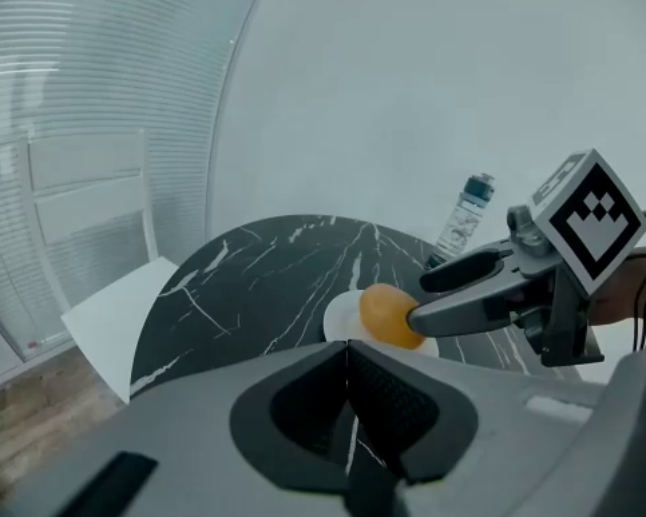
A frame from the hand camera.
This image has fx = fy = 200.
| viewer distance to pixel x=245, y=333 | 0.211 meters |
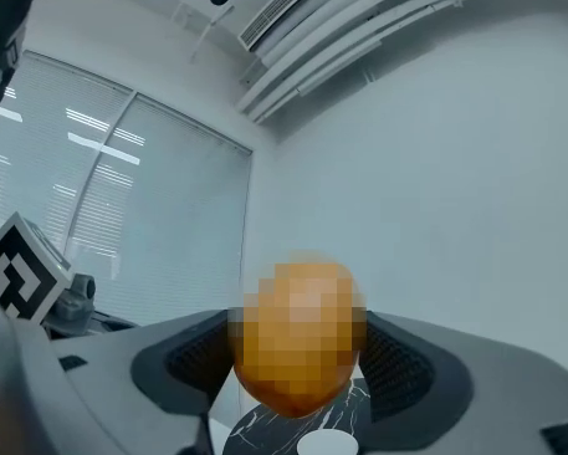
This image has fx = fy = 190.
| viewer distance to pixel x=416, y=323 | 0.060 meters |
